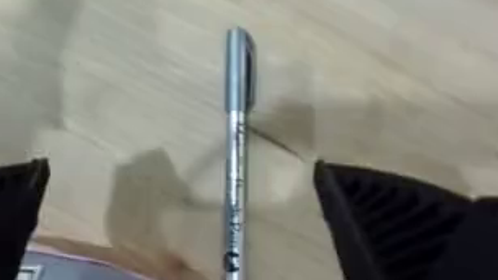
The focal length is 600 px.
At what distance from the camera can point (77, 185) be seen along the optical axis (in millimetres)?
330

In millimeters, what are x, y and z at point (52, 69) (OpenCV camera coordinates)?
(-114, -41, 334)

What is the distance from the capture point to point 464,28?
1.057 feet

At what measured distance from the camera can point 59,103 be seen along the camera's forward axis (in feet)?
1.091

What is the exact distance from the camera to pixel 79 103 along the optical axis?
33.2cm

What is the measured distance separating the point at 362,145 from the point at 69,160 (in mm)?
161

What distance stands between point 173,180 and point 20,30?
0.417ft

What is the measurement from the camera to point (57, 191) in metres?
0.330

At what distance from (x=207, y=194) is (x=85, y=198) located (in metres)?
0.070

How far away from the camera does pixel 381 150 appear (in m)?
0.321

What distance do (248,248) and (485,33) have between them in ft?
0.544

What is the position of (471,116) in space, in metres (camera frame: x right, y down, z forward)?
(0.112, -0.012, 0.320)

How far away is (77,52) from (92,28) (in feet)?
0.054

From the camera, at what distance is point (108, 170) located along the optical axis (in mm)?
329

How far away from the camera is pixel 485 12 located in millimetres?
322

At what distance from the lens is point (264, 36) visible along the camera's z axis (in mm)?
328

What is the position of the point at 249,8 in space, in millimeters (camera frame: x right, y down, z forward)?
(0, -72, 329)

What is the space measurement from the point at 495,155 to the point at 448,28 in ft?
0.226
